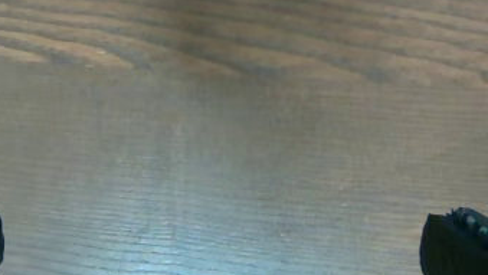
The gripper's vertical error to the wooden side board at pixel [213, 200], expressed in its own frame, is 14cm down.
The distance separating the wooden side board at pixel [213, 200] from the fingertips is 22cm.
